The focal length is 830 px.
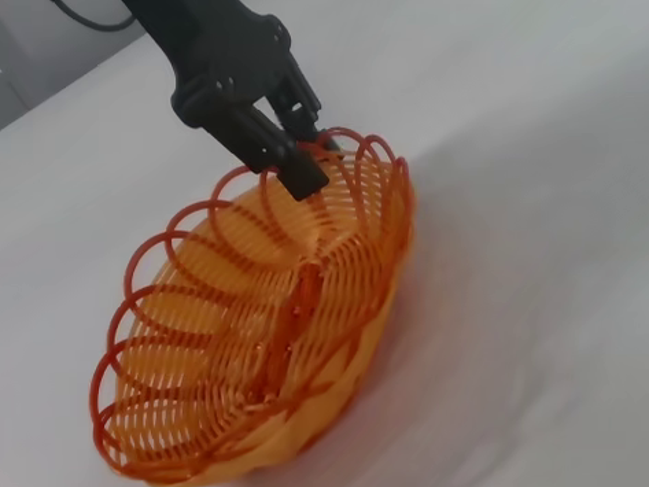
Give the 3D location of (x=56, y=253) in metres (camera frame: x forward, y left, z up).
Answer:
(0.545, 0.174, -0.006)

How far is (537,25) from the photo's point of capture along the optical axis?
0.492m

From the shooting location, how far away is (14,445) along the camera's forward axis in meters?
0.405

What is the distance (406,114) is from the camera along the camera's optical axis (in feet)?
1.572

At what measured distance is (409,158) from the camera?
17.44 inches

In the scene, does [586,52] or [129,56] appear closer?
[586,52]

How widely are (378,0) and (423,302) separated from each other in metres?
0.349

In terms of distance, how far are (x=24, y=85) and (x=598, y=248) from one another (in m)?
0.648

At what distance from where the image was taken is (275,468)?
0.321 meters

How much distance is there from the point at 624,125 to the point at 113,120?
43.9cm

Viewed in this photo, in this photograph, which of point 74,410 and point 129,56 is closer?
point 74,410

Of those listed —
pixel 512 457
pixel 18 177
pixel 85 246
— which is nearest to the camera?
pixel 512 457

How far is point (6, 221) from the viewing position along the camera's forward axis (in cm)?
62.1

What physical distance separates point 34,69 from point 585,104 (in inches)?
22.92

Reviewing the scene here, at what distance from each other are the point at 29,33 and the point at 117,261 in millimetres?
393

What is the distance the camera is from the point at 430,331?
0.339 m

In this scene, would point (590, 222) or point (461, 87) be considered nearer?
point (590, 222)

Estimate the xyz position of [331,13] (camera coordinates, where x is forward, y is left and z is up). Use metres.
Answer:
(0.654, -0.005, 0.183)

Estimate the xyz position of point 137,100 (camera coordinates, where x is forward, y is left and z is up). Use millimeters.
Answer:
(697, 157, 120)

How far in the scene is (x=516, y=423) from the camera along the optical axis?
0.289 meters

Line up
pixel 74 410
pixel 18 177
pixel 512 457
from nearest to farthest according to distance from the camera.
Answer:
pixel 512 457 < pixel 74 410 < pixel 18 177

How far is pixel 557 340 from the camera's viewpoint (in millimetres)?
307

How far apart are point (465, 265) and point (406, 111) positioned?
150 mm
